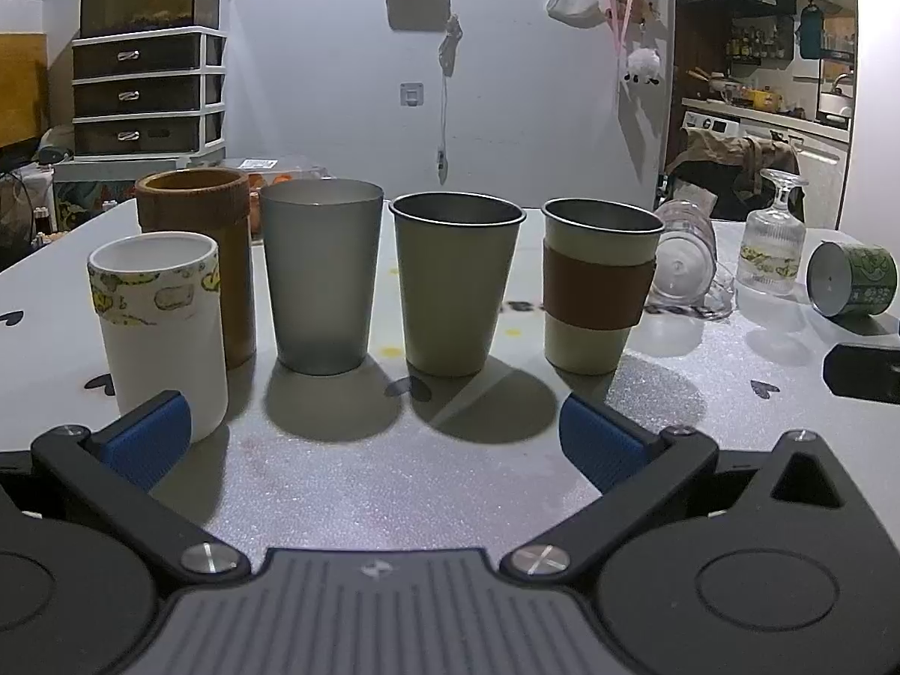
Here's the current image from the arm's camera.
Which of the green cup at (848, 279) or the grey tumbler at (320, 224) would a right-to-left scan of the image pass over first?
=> the green cup
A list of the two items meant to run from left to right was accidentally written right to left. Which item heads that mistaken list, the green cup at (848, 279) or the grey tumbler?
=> the green cup
